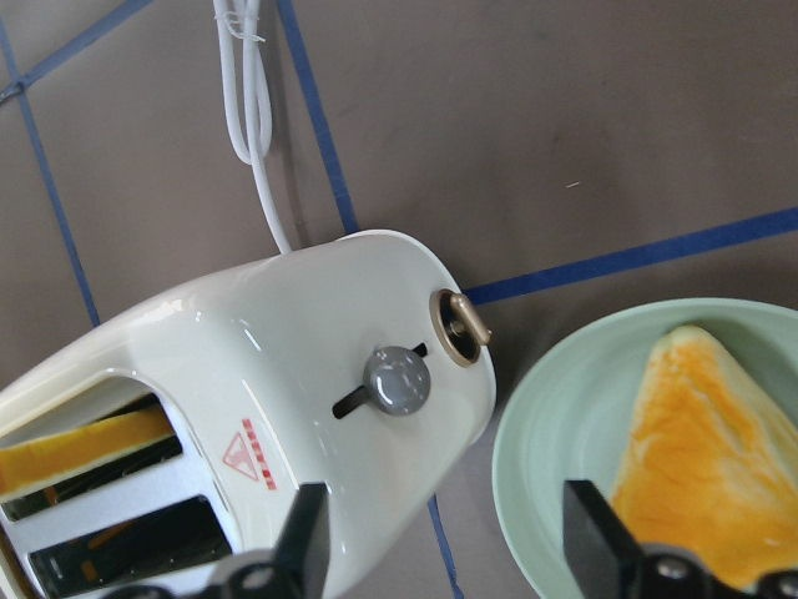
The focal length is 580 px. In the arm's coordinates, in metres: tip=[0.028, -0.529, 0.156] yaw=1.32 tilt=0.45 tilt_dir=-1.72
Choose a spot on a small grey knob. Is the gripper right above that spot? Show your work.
Small grey knob: at (397, 373)
Spot straight below the gripper: (549, 375)
Error right in the image: about -0.027 m
Error up in the image: about 0.028 m
Image right, in the arm's axes = (cos(yaw), sin(yaw)) = (cos(1.32), sin(1.32)) = (0.248, 0.969)
Image up, in the arm's axes = (-sin(yaw), cos(yaw)) = (-0.969, 0.248)
Move = error right * image right + error up * image up = -0.027 * (0.248, 0.969) + 0.028 * (-0.969, 0.248) = (-0.034, -0.019) m
Goal = tip + move = (0.028, -0.529) + (-0.034, -0.019) = (-0.006, -0.548) m
Length of the move = sqrt((-0.034)^2 + (-0.019)^2) = 0.039 m
Lined up (within 0.02 m)? 0.039 >= 0.02, so no
